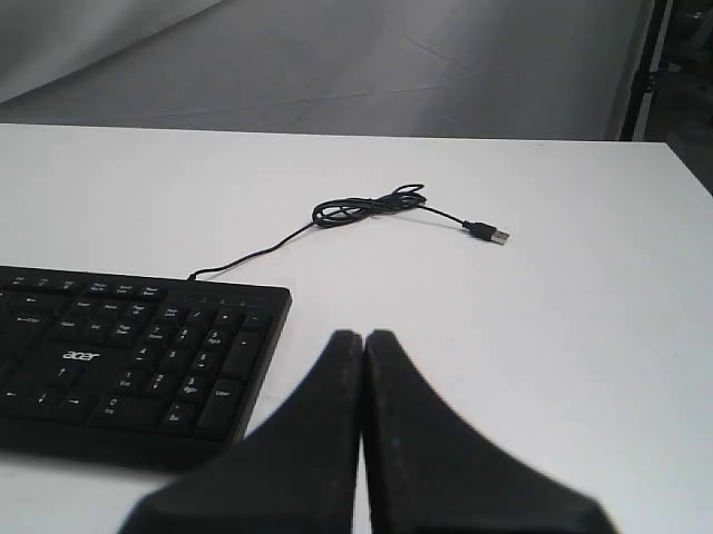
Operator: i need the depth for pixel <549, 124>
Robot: 115.9 cm.
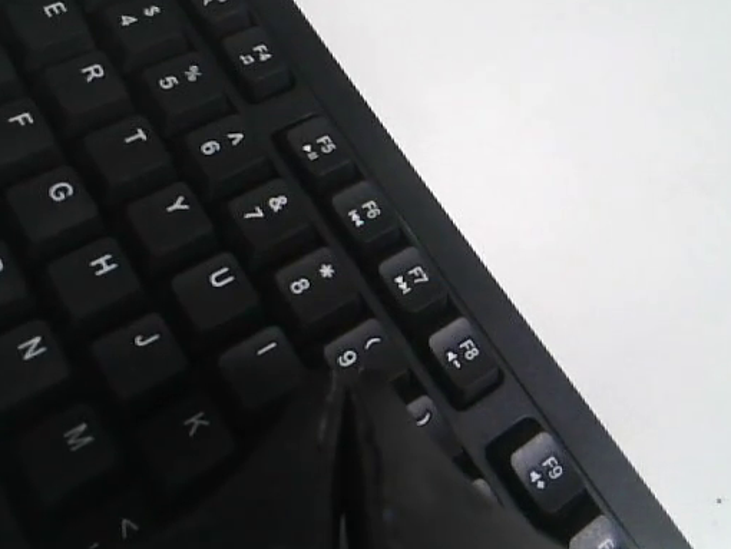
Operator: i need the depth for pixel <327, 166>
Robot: 16.1 cm.
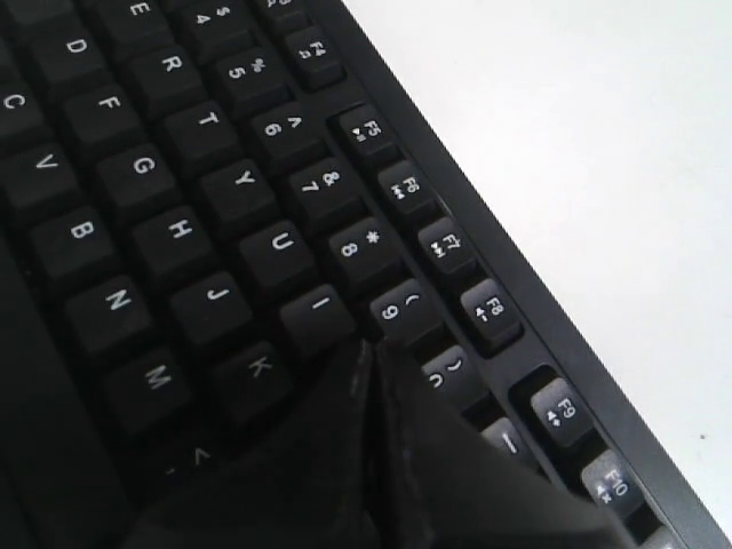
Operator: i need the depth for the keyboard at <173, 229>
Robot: 13.2 cm.
